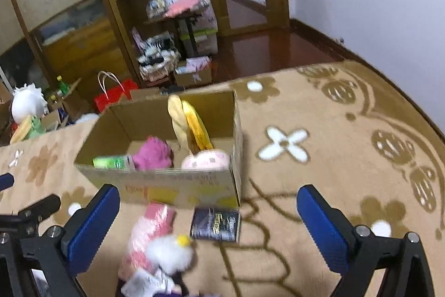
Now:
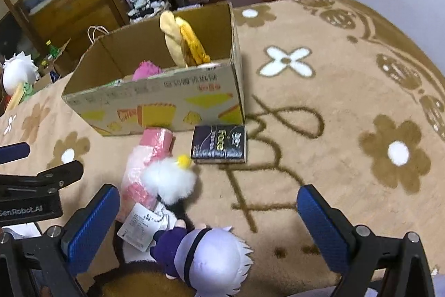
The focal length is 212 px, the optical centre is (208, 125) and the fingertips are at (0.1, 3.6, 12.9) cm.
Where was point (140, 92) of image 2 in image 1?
[147, 178]
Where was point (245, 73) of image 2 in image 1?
[244, 156]
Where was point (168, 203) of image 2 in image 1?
[167, 272]
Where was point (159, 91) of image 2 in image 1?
[164, 180]
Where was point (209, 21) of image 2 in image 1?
[215, 108]
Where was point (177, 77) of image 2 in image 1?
[182, 174]
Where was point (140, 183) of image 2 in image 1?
[143, 251]
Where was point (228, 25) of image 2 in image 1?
[232, 117]
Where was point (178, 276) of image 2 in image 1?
out of view
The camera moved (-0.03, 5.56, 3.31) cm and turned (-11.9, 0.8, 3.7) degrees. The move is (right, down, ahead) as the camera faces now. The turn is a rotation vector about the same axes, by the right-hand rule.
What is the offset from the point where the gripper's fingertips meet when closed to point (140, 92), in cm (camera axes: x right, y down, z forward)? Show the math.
In image 1: (147, 178)
Lens distortion: too large to triangulate
Estimated depth ≈ 22.7 cm
Right of the camera ≈ -7.7 cm
Down from the camera ≈ -3.7 cm
Offset = (right, down, depth) − fingertips = (-7.7, -3.7, 22.7) − (0.1, 3.6, 12.9) = (-7.8, -7.3, 9.8) cm
Would closing now pinch that exact spot? no
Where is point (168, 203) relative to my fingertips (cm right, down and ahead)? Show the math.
In image 1: (167, 272)
Lens distortion: too large to triangulate
Estimated depth ≈ 21.1 cm
Right of the camera ≈ -4.3 cm
Down from the camera ≈ 8.3 cm
Offset = (right, down, depth) − fingertips = (-4.3, 8.3, 21.1) − (0.1, 3.6, 12.9) = (-4.4, 4.7, 8.2) cm
Would closing now pinch that exact spot? no
